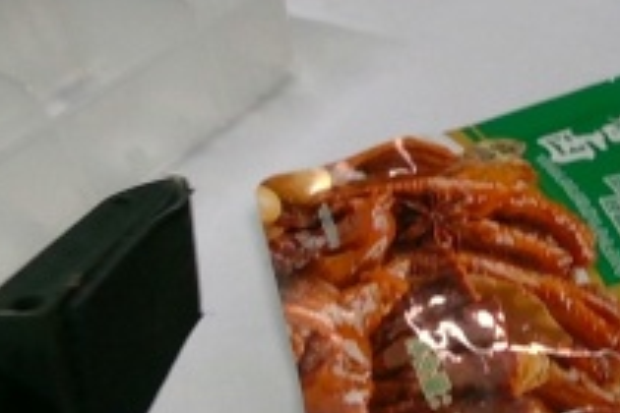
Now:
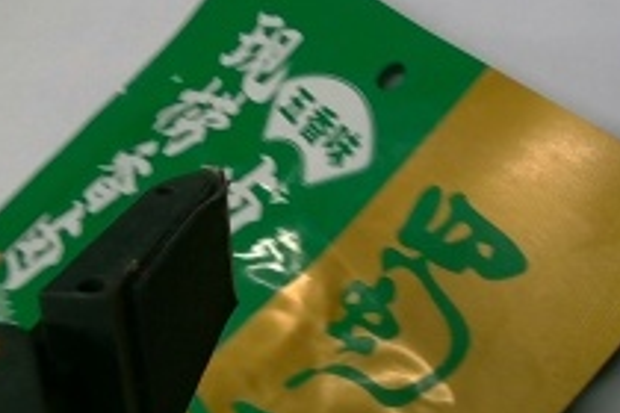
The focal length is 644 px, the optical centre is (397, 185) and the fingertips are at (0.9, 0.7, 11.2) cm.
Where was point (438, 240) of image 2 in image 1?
out of view
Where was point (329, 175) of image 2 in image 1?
out of view
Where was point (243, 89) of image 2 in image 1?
out of view
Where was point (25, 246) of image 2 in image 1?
[559, 142]
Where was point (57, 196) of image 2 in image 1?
[569, 122]
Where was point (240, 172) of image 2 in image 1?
out of view
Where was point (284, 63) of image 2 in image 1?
out of view
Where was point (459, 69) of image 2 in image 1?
out of view
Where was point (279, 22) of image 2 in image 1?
out of view
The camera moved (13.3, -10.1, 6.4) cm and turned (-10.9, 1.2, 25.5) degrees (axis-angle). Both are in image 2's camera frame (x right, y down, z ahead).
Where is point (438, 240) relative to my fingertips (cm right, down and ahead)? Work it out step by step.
In image 1: out of view, so can't triangulate
Depth by eye ≈ 12.3 cm
Right of the camera = (x − centre x) × depth / focal length = (438 − 397) × 12.3 / 644 = 0.8 cm
Down from the camera = (y − centre y) × depth / focal length = (240 − 185) × 12.3 / 644 = 1.1 cm
Offset = (right, down, depth) − fingertips = (0.8, 1.1, 12.3) − (0.9, 0.7, 11.2) = (-0.1, 0.4, 1.1) cm
If I closed now, would that point be between the fingertips? maybe
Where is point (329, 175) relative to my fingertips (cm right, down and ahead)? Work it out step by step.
In image 1: out of view, so can't triangulate
Depth by eye ≈ 14.4 cm
Right of the camera = (x − centre x) × depth / focal length = (329 − 397) × 14.4 / 644 = -1.5 cm
Down from the camera = (y − centre y) × depth / focal length = (175 − 185) × 14.4 / 644 = -0.2 cm
Offset = (right, down, depth) − fingertips = (-1.5, -0.2, 14.4) − (0.9, 0.7, 11.2) = (-2.4, -0.9, 3.2) cm
If I closed now, would that point be between the fingertips? no
